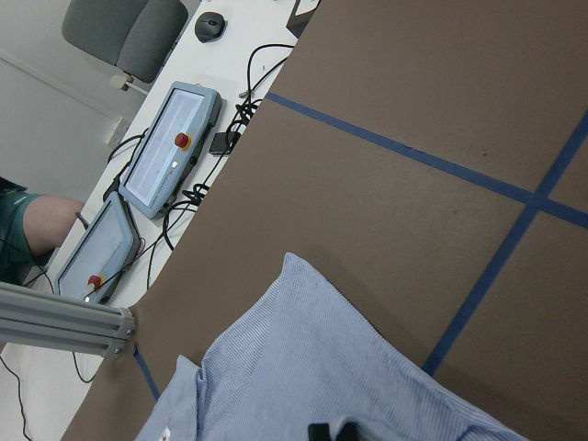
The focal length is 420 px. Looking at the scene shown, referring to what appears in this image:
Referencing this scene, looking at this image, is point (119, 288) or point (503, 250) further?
point (119, 288)

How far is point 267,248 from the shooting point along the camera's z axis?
49.2 centimetres

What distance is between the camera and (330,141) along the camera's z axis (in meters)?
0.488

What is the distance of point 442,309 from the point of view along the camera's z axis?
336 mm

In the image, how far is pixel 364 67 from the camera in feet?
1.623

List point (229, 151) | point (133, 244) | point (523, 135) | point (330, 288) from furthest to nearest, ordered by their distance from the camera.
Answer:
point (133, 244) > point (229, 151) > point (330, 288) > point (523, 135)

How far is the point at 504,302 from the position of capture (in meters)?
0.308

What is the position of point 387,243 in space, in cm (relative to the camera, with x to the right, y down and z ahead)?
(8.5, 2.2, 39.0)

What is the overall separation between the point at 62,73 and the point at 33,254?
3.639 feet

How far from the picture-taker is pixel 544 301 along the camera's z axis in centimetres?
29.2

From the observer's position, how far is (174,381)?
19.73 inches

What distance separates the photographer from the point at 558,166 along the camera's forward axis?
31.7 cm

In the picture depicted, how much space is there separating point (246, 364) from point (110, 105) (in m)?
2.158

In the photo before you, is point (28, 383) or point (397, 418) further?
point (28, 383)

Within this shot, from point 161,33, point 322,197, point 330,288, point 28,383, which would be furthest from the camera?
point 161,33

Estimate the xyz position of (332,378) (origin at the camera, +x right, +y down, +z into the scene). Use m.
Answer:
(0.032, 0.140, 0.371)

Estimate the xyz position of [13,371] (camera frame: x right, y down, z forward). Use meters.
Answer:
(-0.760, 0.412, 1.140)

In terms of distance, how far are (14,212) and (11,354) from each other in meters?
0.441

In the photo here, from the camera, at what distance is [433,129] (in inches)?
15.84

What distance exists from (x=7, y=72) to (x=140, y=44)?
63.5cm

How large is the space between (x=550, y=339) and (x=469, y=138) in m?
0.178

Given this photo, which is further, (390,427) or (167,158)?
(167,158)

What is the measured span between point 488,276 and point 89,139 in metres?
2.331
